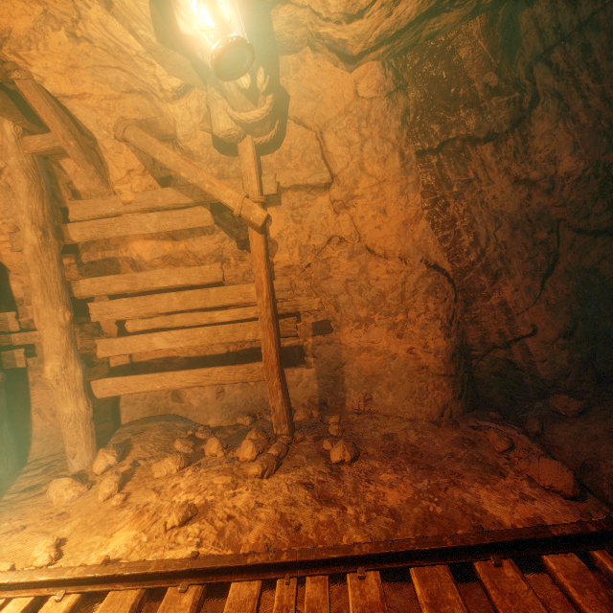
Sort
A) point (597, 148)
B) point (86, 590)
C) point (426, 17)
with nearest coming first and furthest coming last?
point (86, 590), point (426, 17), point (597, 148)

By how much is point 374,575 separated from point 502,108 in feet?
15.6

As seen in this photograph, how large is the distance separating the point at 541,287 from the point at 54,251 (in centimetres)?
606

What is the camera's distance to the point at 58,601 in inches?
80.3

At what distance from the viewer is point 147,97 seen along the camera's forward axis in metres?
3.38

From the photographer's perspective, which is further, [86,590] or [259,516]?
[259,516]

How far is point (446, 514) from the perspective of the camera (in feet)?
8.24

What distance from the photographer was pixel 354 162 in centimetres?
385

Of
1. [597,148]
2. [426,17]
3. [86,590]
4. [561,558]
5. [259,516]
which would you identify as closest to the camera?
[561,558]

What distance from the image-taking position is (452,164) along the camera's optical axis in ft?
12.4

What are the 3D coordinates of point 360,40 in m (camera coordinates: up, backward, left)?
(2.57, -2.96, -0.52)

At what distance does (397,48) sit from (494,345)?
367cm

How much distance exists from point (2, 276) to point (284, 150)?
427cm

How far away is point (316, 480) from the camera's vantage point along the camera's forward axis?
3004mm

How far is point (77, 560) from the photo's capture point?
2.53 metres

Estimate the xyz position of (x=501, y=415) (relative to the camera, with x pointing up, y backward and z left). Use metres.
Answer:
(-1.33, -3.74, -2.38)

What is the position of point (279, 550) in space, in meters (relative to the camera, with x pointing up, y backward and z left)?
(-1.70, -2.14, 0.19)

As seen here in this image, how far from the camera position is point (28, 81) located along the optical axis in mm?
2904

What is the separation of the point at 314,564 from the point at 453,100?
477 cm

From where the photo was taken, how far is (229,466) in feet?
10.9

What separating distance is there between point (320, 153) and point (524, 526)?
163 inches

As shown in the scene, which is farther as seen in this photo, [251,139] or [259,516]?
[251,139]

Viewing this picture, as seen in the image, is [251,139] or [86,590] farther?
[251,139]
